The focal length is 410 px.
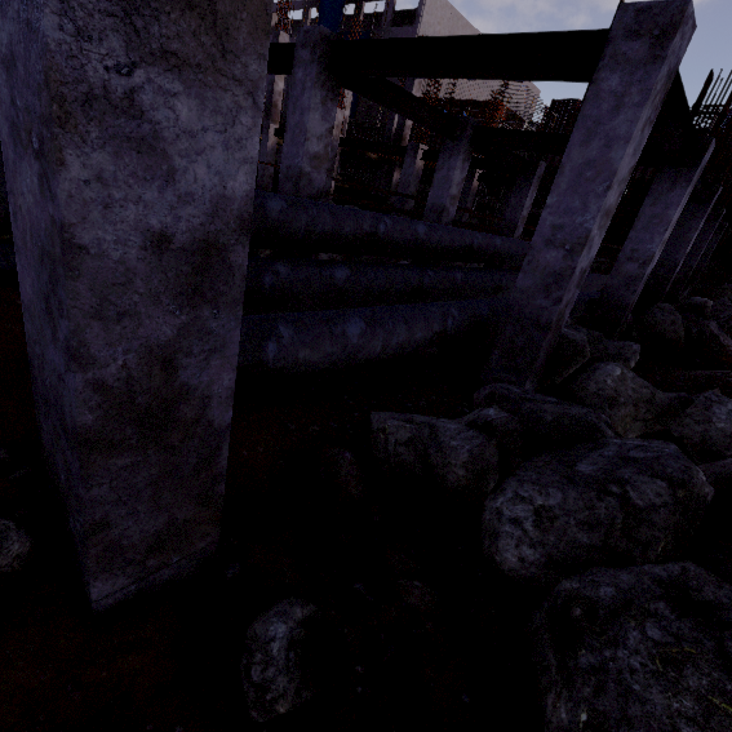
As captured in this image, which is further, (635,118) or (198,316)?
(635,118)

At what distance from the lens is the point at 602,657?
1.66 m

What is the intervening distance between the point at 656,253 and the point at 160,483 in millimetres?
9929

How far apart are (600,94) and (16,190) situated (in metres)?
5.27

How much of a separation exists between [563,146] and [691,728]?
1067 centimetres

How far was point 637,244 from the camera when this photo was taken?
863 centimetres

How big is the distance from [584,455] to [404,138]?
24.4 meters

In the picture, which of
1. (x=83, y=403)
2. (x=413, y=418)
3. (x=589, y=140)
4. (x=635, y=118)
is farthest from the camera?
(x=589, y=140)

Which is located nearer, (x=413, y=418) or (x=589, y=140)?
(x=413, y=418)

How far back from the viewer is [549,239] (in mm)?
5010

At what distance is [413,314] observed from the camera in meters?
5.56

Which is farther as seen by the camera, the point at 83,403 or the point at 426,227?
the point at 426,227

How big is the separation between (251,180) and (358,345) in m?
3.20

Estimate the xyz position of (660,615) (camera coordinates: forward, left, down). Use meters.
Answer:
(1.70, -1.22, 1.04)

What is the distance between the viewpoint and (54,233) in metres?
1.18

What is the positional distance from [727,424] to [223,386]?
5.38 metres

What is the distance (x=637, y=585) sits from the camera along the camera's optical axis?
182 cm

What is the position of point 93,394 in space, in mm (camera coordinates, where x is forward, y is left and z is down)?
(1372, 924, 99)

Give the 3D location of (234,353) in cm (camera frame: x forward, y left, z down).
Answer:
(174, 56, -5)

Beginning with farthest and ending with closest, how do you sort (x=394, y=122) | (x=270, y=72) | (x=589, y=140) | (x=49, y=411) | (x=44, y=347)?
(x=394, y=122) → (x=270, y=72) → (x=589, y=140) → (x=49, y=411) → (x=44, y=347)

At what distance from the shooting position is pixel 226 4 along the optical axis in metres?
1.23

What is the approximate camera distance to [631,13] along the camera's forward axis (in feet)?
14.0

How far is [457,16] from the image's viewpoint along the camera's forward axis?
4142 centimetres
